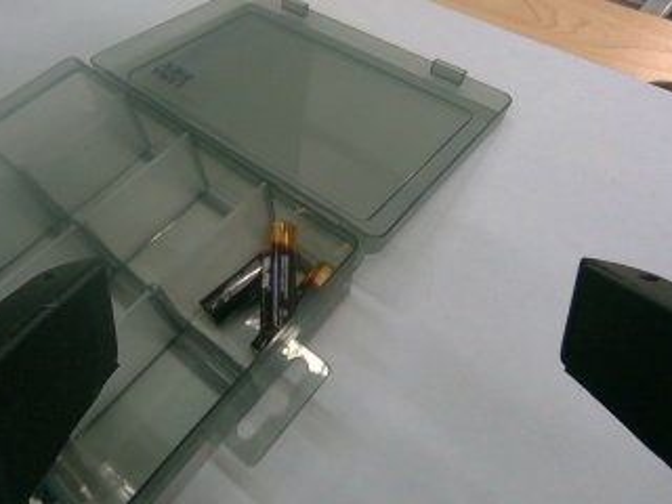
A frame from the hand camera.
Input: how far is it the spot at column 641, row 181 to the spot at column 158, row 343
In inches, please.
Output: around 9.7 inches
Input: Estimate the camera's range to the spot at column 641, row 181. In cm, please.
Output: around 24.3 centimeters
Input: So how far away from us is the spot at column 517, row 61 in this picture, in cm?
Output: around 28.9 centimeters
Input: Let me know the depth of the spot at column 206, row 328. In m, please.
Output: around 0.196 meters
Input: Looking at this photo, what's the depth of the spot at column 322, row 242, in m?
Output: around 0.191 meters
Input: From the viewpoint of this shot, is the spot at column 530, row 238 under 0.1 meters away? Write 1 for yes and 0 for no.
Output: 0
